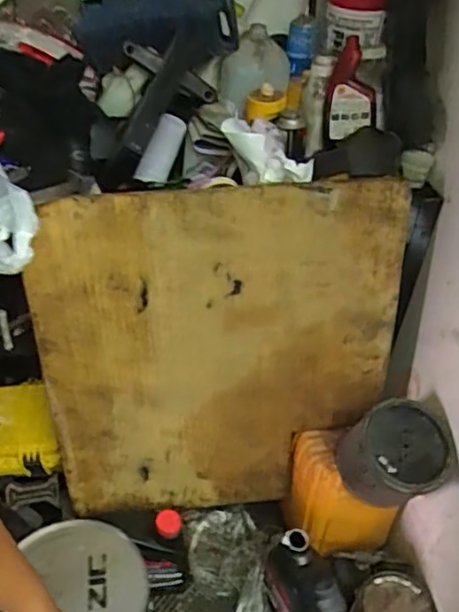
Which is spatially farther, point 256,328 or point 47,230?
point 256,328

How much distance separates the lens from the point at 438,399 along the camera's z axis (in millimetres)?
1147

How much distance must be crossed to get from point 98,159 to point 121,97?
12.5 cm

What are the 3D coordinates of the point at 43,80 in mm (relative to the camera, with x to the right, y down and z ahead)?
(-352, -427, 1138)

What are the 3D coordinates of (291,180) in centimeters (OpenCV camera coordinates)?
(10.8, -22.1, 106.6)

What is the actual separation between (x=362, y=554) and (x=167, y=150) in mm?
964

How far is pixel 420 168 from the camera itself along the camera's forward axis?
1.154m

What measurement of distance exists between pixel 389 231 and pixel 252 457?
575mm

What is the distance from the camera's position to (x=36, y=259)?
104.6 centimetres

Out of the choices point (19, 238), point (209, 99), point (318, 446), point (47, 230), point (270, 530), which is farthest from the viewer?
point (270, 530)

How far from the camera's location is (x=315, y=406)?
1.261m

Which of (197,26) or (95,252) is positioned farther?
(197,26)

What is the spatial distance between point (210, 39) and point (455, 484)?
974 mm

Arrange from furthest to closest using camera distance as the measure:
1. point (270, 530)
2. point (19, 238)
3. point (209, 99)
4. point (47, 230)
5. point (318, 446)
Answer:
point (270, 530) > point (318, 446) > point (209, 99) > point (47, 230) > point (19, 238)

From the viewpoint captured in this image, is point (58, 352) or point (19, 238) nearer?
point (19, 238)

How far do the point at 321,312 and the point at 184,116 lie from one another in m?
0.461

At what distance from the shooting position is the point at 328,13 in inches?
48.21

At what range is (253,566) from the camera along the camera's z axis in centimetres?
138.0

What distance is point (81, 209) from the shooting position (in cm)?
100.6

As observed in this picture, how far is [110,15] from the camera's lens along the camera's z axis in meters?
1.204

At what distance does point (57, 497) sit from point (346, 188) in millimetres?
946

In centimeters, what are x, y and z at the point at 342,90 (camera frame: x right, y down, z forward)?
(20.7, -39.4, 111.7)

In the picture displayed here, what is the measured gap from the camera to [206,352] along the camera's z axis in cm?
118.7
